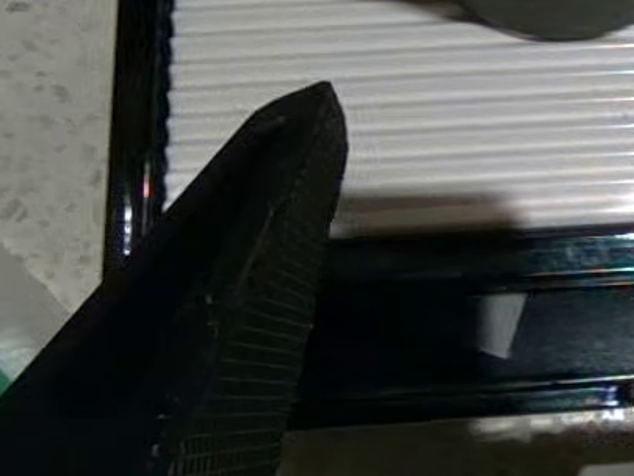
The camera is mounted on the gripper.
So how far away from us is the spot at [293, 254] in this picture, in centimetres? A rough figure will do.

11

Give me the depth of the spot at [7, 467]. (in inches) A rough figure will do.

3

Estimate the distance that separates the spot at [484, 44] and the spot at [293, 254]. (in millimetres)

81

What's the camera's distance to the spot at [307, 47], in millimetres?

185

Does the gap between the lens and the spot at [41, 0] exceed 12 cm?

yep

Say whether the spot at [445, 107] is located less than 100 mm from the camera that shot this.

nope

